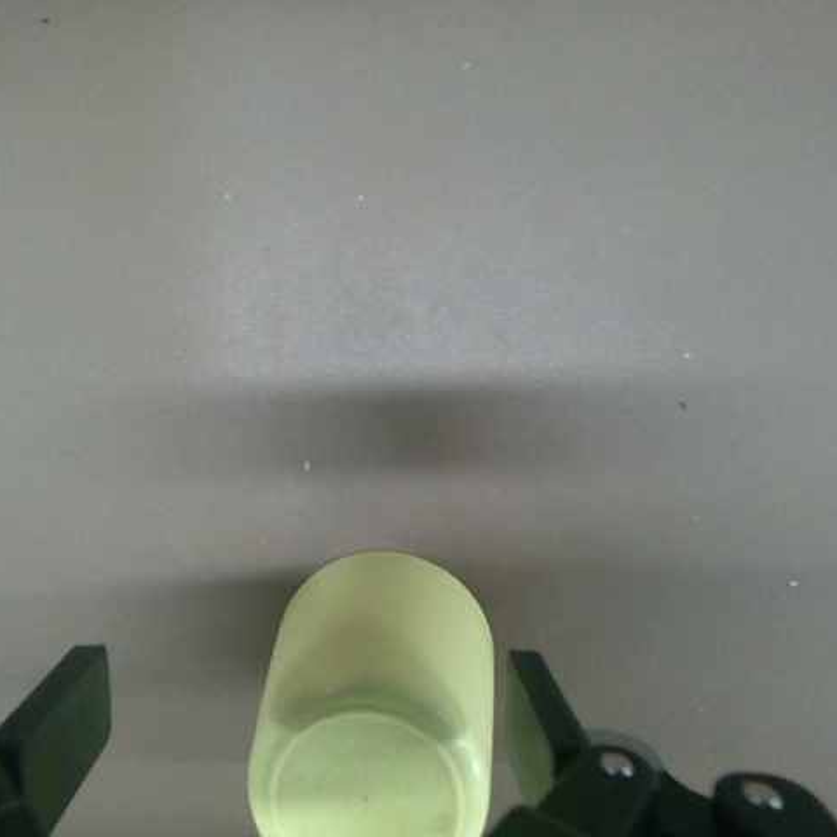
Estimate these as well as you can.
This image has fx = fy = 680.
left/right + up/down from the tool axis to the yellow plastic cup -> 14 millimetres to the right; 3 millimetres down
